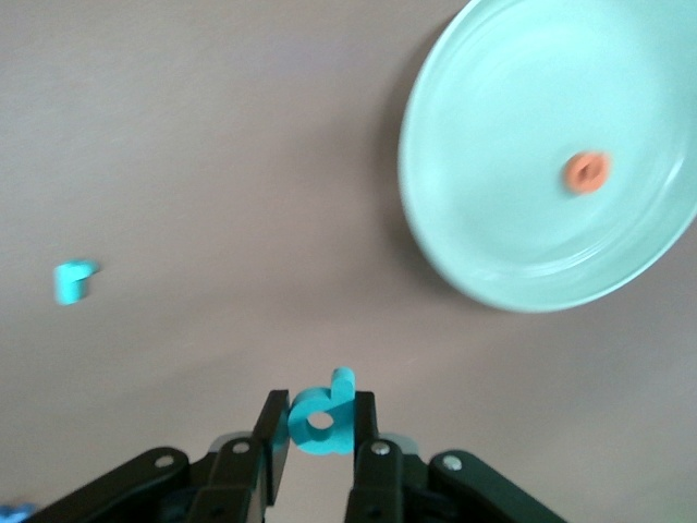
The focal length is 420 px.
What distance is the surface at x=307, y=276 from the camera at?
26.8 cm

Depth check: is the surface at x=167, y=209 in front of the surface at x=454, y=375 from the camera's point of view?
yep

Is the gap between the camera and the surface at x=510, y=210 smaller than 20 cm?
nope

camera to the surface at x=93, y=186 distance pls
23.3 cm

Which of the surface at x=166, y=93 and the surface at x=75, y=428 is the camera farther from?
the surface at x=75, y=428

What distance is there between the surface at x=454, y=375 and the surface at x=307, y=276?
13.4 cm

